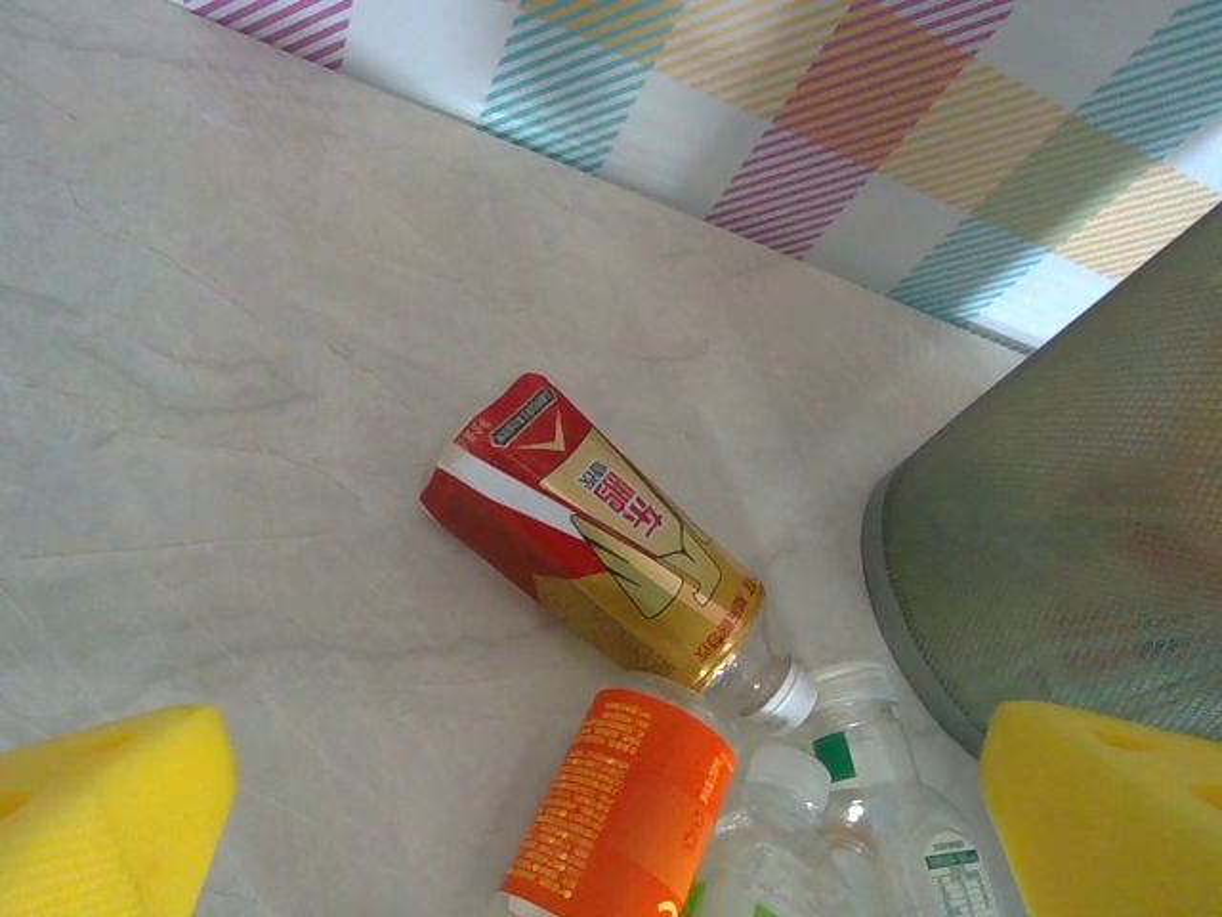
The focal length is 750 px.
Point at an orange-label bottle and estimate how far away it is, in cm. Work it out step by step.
Pixel: (613, 849)
Edge pixels: (555, 781), (702, 855)
Apparent span = sqrt((702 - 555)**2 + (855 - 781)**2) = 165 px
Physical span ~ 5.4 cm
Distance = focal length * physical span / apparent span = 750 * 5.4 / 165 = 24.5 cm
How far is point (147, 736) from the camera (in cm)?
7.9
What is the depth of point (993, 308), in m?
0.624
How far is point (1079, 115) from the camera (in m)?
0.484
